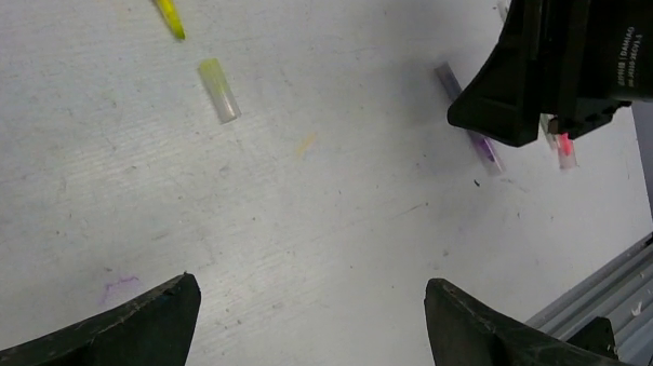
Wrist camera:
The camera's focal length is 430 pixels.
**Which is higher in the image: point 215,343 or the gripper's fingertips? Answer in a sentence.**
In the image, the gripper's fingertips appear higher than point 215,343.

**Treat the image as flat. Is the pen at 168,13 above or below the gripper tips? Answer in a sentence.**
In the image, the pen at 168,13 is above the gripper tips.

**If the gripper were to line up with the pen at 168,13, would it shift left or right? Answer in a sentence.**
The lateral correction needed for the pen at 168,13 is to the left.

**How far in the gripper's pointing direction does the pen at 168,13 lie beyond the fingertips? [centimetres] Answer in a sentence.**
Along where the gripper points, the separation between its tips and the pen at 168,13 is 19.0 centimetres.

